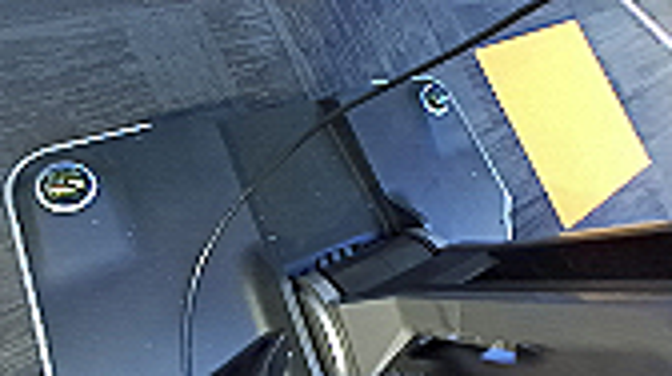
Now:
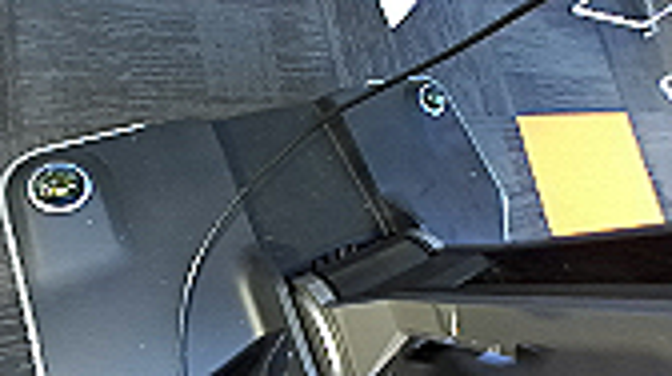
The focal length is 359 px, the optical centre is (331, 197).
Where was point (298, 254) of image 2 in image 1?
[301, 252]
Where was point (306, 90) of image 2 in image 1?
[262, 80]
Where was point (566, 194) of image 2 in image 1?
[535, 117]
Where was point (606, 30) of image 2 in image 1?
out of view
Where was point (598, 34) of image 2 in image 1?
out of view
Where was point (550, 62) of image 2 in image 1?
out of view
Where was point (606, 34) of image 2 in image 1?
out of view
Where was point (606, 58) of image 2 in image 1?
out of view
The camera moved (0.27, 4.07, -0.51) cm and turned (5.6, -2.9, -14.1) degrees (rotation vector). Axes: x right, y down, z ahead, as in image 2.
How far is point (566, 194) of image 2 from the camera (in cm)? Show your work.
Same point in image 1: (535, 117)
Lens distortion: small
Without the rotation = (535, 117) rotated by (-5.6, 2.9, 14.1) degrees = (567, 206)
Shift in y = 206 - 194 = 12 px
Pixels from centre = 206 - 197 = 9 px
Depth = (focal length · move down - pixels from centre · move ahead) / shift = (359 · 4.07 - 9 · (-0.51)) / 12 = (1461.13 - (-4.59)) / 12 = 1465.72 / 12 = 122.1 cm
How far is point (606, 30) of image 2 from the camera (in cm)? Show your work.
Same point in image 1: out of view, so can't triangulate
Estimated depth ≈ 150.2 cm
